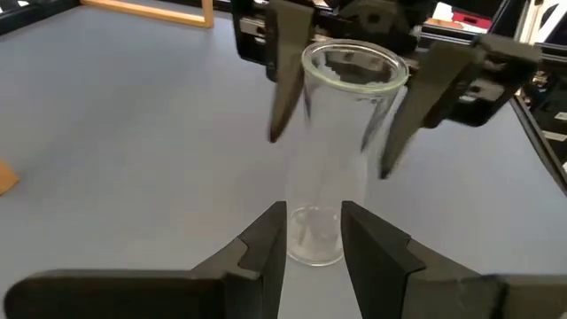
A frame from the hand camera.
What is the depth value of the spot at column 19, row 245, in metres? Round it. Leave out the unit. 0.20
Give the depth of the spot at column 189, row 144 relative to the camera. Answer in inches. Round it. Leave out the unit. 11
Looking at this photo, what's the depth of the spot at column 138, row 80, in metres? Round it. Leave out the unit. 0.35
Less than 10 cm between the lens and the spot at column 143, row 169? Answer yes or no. No.
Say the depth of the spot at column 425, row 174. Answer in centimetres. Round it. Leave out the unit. 28
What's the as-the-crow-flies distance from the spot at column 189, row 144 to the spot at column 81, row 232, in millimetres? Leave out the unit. 114
